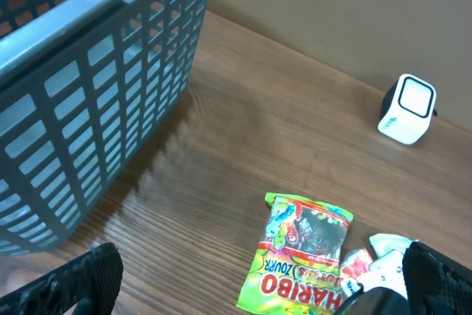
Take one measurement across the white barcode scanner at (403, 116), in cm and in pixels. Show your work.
Real span ≈ 13.8 cm
Endpoints: (393, 138), (422, 80)
Span in the image = √((422 - 393)² + (138 - 80)²) = 65 px
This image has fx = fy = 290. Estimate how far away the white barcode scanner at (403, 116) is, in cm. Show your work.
Distance from the camera = focal length · real span / span in the image = 290 · 13.8 / 65 = 61.6 cm
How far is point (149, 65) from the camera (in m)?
0.28
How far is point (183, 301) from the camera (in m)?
0.34
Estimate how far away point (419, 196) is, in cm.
53.9
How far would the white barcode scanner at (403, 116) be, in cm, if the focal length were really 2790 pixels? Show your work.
Distance from the camera = focal length · real span / span in the image = 2790 · 13.8 / 65 = 592.3 cm
